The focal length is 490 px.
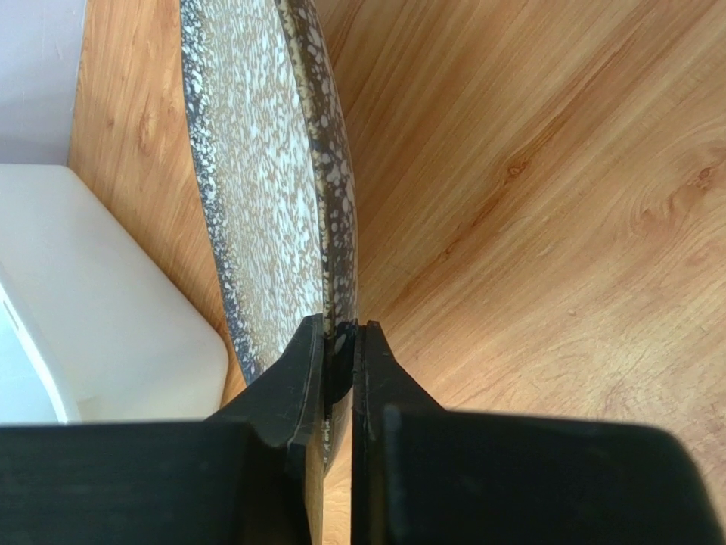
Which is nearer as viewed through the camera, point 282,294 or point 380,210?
point 282,294

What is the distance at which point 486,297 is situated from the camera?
0.25 meters

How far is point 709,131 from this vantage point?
176 mm

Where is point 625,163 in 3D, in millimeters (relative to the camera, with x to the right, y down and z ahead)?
(102, -43, 196)

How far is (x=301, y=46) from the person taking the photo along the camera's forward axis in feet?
0.38

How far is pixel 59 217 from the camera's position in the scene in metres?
0.47

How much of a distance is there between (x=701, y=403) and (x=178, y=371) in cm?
33.0

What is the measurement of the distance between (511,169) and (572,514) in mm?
212

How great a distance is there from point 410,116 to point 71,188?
44.3 centimetres

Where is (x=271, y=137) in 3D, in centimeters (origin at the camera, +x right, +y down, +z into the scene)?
(-3.3, -4.9, 17.6)

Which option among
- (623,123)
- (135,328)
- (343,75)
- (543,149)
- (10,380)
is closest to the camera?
(623,123)

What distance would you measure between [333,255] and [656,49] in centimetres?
15.0

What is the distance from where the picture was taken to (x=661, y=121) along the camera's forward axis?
185mm

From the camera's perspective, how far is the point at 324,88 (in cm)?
11.7

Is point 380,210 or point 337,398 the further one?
point 380,210

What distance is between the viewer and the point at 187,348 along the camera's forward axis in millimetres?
390

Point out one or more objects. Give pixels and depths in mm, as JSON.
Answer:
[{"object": "grey-speckled plate", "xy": [256, 147], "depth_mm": 191}, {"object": "plastic bin", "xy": [63, 284], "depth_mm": 384}]

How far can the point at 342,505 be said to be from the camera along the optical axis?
363 millimetres
